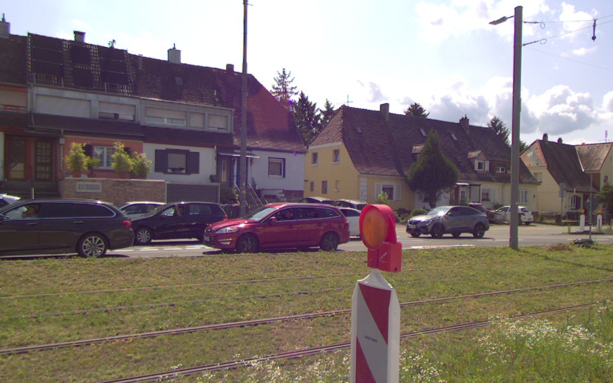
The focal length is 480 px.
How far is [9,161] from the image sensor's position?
84.5 ft

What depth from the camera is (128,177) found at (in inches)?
933

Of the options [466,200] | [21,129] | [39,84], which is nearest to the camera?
[21,129]

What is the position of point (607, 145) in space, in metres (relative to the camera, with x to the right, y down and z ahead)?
(37.46, -5.46, 60.23)

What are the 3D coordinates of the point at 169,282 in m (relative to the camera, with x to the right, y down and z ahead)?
(-2.61, 1.66, 8.97)

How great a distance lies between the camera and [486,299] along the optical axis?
8282 mm

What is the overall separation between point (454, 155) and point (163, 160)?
2849cm

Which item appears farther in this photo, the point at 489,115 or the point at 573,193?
the point at 489,115

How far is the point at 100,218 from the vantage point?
1183cm

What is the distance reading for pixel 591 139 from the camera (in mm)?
61955

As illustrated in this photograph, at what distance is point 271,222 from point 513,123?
10.0 meters

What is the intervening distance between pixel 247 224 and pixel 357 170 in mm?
24724

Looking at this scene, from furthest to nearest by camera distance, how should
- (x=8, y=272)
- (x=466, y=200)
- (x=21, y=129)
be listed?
(x=466, y=200), (x=21, y=129), (x=8, y=272)

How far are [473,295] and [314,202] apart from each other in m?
7.39

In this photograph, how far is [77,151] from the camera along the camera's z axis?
23214 millimetres

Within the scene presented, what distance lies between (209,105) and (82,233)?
852 inches

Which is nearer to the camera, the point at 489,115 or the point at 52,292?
the point at 52,292

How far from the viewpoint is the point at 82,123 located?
1079 inches

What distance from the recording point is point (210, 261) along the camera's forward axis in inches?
443

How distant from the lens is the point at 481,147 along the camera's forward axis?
1942 inches

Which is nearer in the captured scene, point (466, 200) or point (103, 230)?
point (103, 230)

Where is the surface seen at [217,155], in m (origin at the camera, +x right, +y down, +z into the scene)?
(-5.99, -2.28, 32.00)

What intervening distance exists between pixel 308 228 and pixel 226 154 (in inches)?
736
